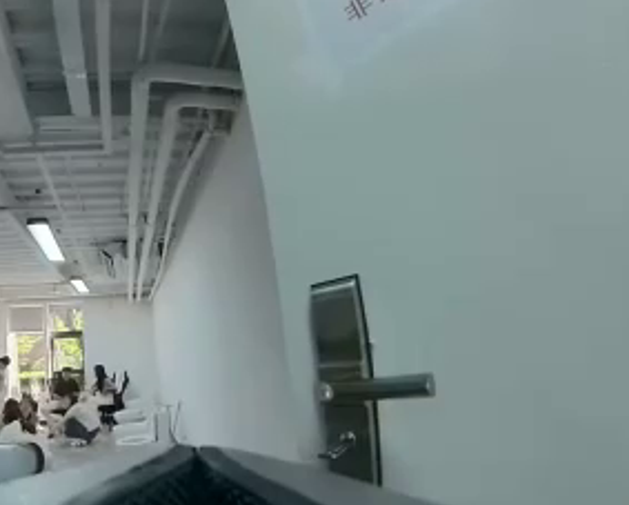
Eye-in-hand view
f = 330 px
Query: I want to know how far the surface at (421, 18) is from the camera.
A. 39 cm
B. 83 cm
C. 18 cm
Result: A.
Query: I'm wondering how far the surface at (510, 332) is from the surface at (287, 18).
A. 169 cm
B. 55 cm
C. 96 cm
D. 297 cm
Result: B.
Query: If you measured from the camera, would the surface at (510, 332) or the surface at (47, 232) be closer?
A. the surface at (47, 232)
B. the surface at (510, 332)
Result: B.
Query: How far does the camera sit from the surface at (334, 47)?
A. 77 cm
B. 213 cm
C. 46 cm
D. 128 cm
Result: C.
